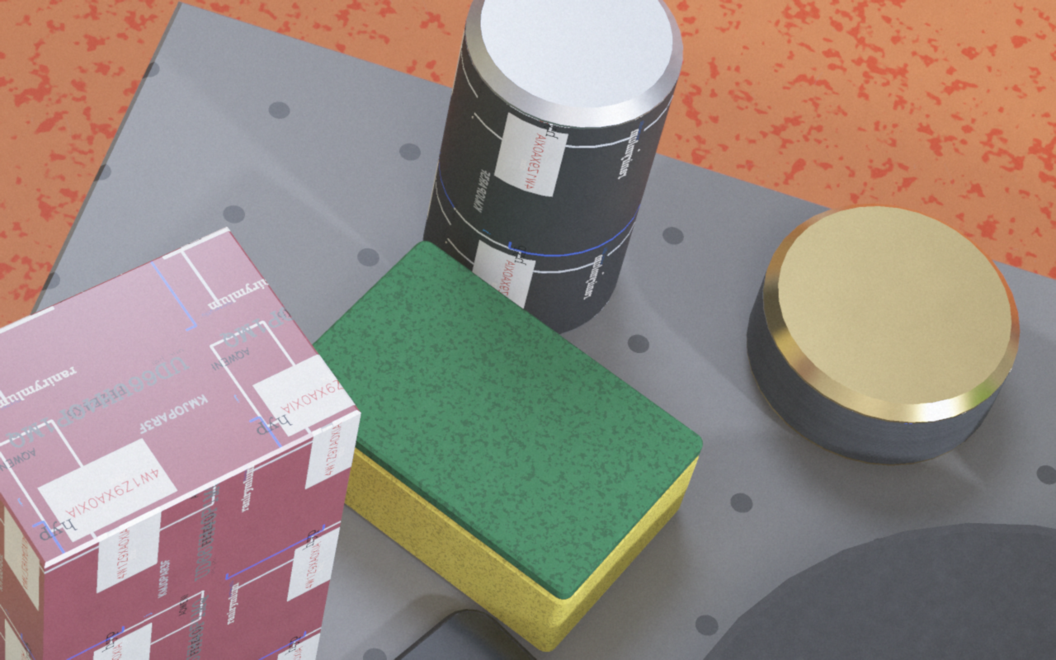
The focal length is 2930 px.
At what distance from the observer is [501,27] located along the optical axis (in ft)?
2.854

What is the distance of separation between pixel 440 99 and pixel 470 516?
193mm

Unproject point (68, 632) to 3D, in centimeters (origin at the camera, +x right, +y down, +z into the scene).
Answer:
(-11.7, 7.7, 74.6)

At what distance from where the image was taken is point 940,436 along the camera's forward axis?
3.074ft

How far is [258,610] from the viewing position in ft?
2.647

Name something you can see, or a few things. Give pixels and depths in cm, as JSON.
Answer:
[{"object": "sponge", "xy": [500, 445], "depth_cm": 88.5}]

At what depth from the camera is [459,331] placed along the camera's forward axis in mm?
906

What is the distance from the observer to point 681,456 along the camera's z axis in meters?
0.893

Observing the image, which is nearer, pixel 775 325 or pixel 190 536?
pixel 190 536

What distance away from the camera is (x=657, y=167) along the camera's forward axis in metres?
1.005

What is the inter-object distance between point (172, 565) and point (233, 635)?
2.53 inches

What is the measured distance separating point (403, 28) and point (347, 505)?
931 millimetres

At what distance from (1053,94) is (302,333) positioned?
1177 millimetres

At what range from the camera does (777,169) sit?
70.50 inches

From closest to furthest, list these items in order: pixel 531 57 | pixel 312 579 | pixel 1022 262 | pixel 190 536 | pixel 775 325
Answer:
pixel 190 536 < pixel 312 579 < pixel 531 57 < pixel 775 325 < pixel 1022 262

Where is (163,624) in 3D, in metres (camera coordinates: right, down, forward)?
(-0.097, 0.078, 0.777)

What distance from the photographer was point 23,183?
5.590 feet

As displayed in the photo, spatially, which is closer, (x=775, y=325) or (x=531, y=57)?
(x=531, y=57)
